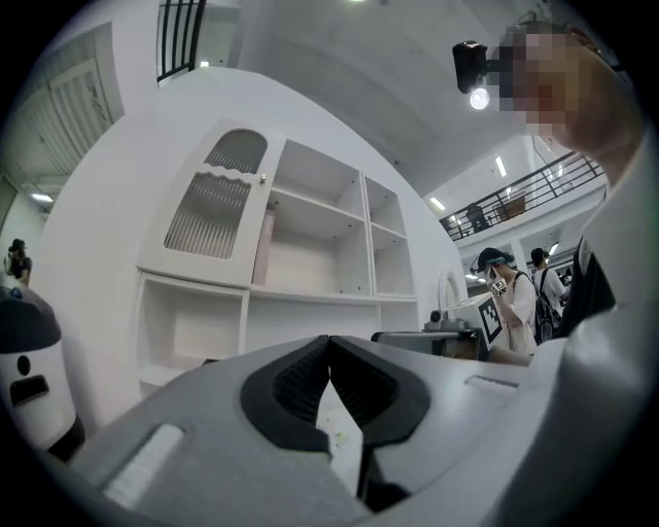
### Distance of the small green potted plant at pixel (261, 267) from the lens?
I don't see any small green potted plant in this image.

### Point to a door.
(217, 211)

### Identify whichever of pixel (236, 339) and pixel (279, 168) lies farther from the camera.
Pixel (279, 168).

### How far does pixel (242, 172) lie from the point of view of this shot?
About 0.429 meters.

